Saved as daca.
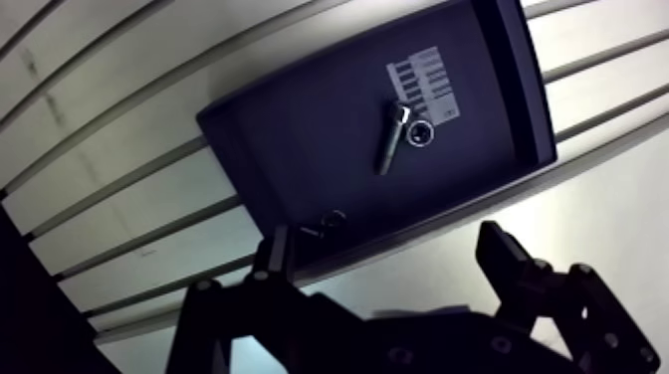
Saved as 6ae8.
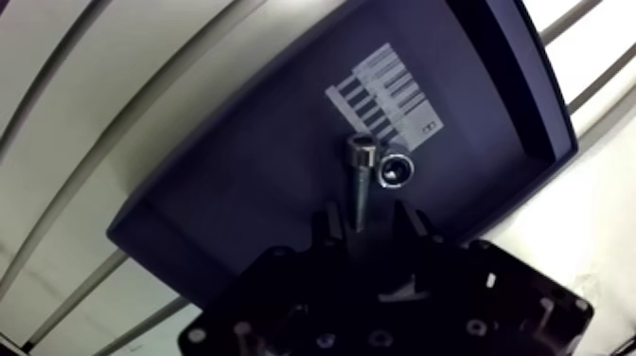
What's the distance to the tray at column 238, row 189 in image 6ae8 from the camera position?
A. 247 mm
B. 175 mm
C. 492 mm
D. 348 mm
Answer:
B. 175 mm
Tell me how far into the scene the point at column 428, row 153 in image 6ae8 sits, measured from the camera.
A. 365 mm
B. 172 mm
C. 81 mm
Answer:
B. 172 mm
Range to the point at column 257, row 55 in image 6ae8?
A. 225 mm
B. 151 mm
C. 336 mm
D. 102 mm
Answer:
B. 151 mm
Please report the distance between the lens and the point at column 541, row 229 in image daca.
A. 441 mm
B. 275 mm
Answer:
B. 275 mm
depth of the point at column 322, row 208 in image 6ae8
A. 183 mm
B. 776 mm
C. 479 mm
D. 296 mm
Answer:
A. 183 mm
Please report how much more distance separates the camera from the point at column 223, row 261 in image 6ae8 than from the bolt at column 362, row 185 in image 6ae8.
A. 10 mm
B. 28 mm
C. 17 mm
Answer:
B. 28 mm
